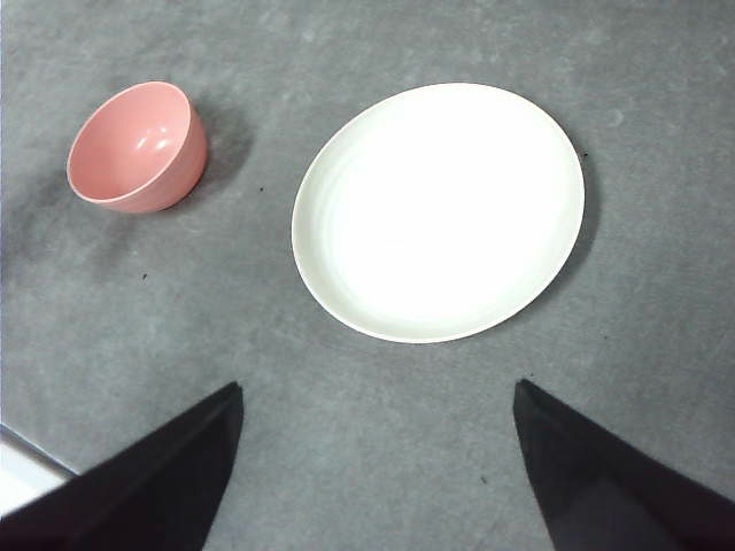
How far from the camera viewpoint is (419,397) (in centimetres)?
32.8

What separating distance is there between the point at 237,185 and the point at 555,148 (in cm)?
26.2

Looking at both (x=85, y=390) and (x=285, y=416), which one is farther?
(x=85, y=390)

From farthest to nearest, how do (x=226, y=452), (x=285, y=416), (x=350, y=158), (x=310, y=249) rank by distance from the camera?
(x=350, y=158) → (x=310, y=249) → (x=285, y=416) → (x=226, y=452)

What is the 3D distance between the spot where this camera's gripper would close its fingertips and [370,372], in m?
0.225

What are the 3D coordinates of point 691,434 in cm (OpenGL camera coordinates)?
(16.7, -8.5, -27.6)

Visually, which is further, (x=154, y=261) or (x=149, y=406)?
(x=154, y=261)

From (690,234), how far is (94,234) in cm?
48.0

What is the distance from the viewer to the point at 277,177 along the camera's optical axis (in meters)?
0.440

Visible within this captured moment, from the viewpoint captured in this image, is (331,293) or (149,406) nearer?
(331,293)

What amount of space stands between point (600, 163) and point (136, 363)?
37.3cm

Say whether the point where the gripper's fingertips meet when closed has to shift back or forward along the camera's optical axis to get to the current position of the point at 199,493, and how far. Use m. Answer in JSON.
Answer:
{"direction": "back", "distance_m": 0.024}

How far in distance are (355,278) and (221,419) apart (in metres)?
0.260

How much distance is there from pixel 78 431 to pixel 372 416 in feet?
0.768

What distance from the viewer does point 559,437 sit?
0.095 metres

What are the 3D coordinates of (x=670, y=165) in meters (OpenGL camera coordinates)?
(0.192, 0.071, -0.340)

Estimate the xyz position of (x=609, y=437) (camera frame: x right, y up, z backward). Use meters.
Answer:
(0.041, -0.029, -0.092)

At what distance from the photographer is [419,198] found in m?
0.381

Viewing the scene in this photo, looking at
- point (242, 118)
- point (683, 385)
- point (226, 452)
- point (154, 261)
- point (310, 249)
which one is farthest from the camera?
point (242, 118)

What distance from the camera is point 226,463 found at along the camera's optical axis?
111mm

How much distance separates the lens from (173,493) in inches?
3.53

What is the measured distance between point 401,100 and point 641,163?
17.8 centimetres

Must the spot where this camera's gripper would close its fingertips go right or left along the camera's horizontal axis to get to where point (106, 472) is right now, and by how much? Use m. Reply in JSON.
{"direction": "left", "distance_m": 0.044}

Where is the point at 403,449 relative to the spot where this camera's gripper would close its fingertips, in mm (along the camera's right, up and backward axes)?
(16, -78, -195)

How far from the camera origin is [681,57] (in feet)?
1.213

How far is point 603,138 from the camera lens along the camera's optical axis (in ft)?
1.192

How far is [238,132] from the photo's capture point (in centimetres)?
47.7
